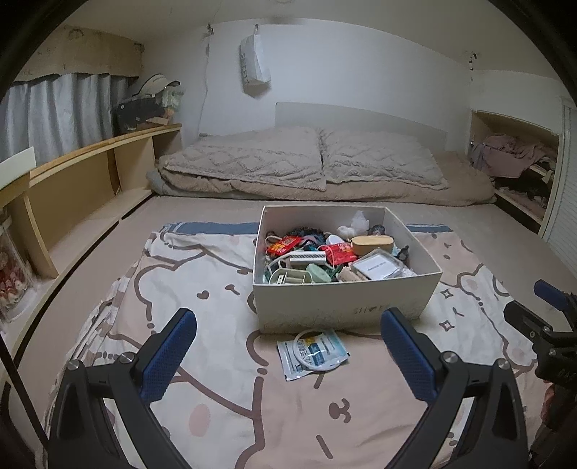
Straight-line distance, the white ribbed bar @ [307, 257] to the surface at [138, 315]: 33.1 cm.
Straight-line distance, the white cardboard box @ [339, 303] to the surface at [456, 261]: 44.5 cm.
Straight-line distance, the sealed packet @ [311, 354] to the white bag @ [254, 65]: 119.4 cm.
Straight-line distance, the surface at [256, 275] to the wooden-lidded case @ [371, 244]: 23.2 cm.
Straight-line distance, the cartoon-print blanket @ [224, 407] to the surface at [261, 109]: 126.5 cm.
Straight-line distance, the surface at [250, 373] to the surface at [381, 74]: 146.8 cm.
